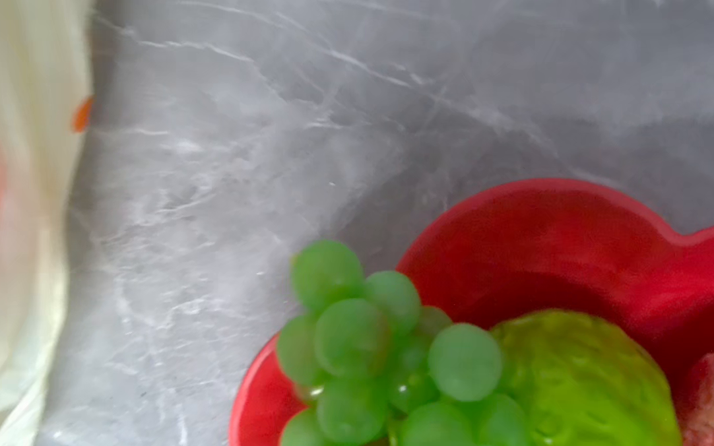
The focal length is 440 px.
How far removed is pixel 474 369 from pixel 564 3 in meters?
0.137

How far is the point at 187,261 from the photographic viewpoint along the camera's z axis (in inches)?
7.97

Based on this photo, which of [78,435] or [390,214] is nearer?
[390,214]

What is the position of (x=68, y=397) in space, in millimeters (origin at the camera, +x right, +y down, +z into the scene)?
(-141, 81, 217)

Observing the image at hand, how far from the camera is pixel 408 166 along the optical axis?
0.603 feet

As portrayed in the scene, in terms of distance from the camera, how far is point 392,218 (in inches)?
7.32

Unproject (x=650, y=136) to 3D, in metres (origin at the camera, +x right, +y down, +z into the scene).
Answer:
(0.112, -0.030, 0.168)

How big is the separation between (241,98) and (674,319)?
0.184 m

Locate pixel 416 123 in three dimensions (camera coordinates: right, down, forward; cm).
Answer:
(2.5, -3.7, 18.3)

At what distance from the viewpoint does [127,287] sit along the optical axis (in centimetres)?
20.8

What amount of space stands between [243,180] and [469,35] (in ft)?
0.354

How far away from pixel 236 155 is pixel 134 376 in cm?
11.1

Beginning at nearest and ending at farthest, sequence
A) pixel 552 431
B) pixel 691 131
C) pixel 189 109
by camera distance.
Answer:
pixel 552 431, pixel 691 131, pixel 189 109

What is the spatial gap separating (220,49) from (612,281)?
0.175 m

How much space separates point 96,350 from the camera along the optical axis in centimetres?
21.3

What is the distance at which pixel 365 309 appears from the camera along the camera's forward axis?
0.113m

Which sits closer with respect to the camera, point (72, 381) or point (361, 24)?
point (361, 24)

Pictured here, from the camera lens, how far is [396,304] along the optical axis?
11.9 centimetres

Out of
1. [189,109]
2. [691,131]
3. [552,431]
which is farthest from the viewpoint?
[189,109]

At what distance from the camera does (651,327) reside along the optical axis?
15.4 cm

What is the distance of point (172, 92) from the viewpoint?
0.200 meters

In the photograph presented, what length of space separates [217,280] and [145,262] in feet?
0.117

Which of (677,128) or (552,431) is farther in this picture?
(677,128)
